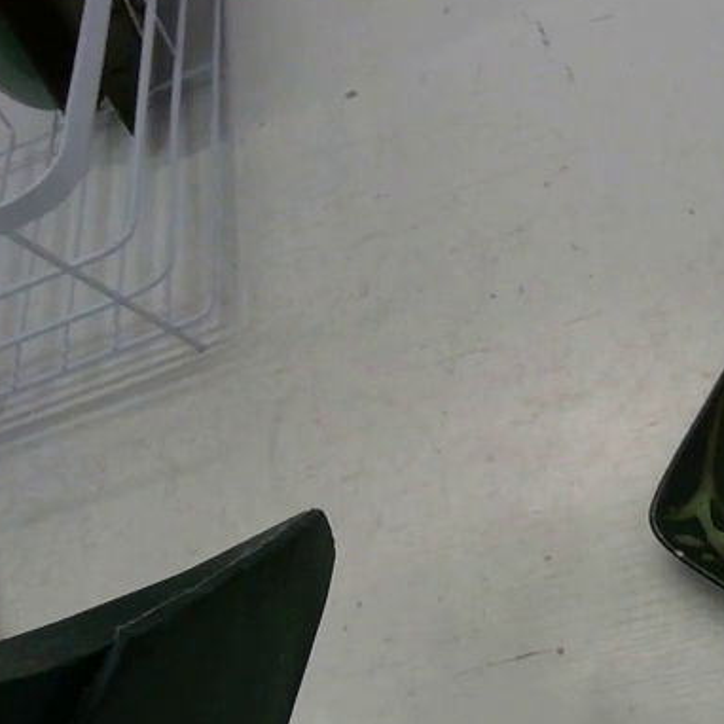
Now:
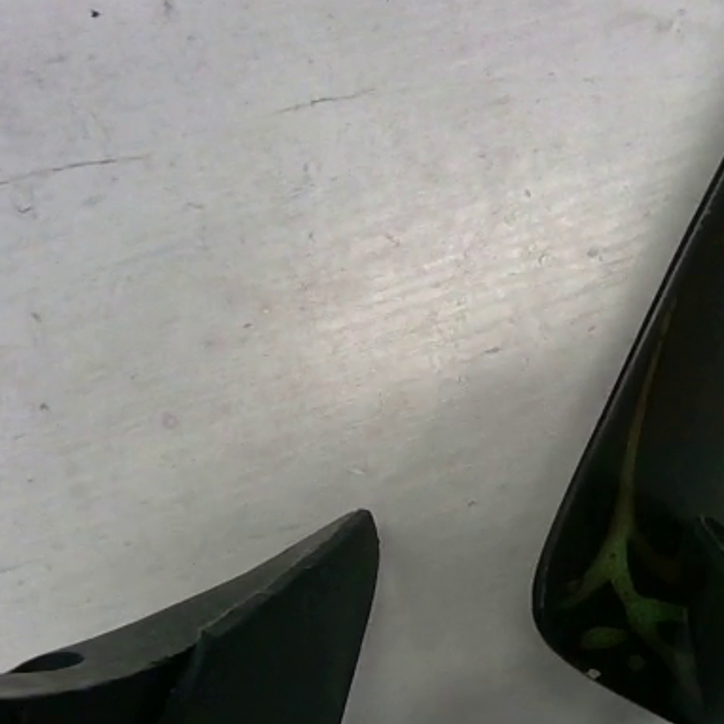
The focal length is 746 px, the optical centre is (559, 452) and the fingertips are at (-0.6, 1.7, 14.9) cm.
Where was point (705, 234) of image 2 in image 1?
out of view
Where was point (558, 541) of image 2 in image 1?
[665, 485]
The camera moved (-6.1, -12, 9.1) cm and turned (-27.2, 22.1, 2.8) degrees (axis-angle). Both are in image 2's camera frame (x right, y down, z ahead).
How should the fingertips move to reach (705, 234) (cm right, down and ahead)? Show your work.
Match in image 1: out of view, so can't triangulate
Depth by eye: about 13.9 cm
Right of the camera = (x - centre x) * depth / focal length = (705 - 559) * 13.9 / 746 = 2.7 cm
Down from the camera = (y - centre y) * depth / focal length = (234 - 452) * 13.9 / 746 = -4.1 cm
From the fingertips = (right, down, depth) - fingertips = (2.7, -4.1, 13.9) - (-0.6, 1.7, 14.9) = (3.3, -5.8, -1.0) cm
If I closed now, would that point be between the fingertips? no
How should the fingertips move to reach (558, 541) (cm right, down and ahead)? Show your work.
Match in image 1: (665, 485)
Lens distortion: small
Without the rotation = (665, 485) rotated by (27.2, -22.1, -2.8) degrees = (355, 103)
Disparity in y = 103 - 541 = -438 px
Pixels from centre = 103 - 452 = -349 px
Depth = (focal length * move down - pixels from centre * move ahead) / disparity = (746 * (-12) - (-349) * 9.1) / (-438) = (-8952 - (-3175.9)) / (-438) = -5776.1 / (-438) = 13.2 cm
Right of the camera = (x - centre x) * depth / focal length = (558 - 559) * 13.2 / 746 = 0.0 cm
Down from the camera = (y - centre y) * depth / focal length = (541 - 452) * 13.2 / 746 = 1.6 cm
From the fingertips = (right, down, depth) - fingertips = (0.0, 1.6, 13.2) - (-0.6, 1.7, 14.9) = (0.6, -0.1, -1.7) cm
If I closed now, would that point be between the fingertips? maybe
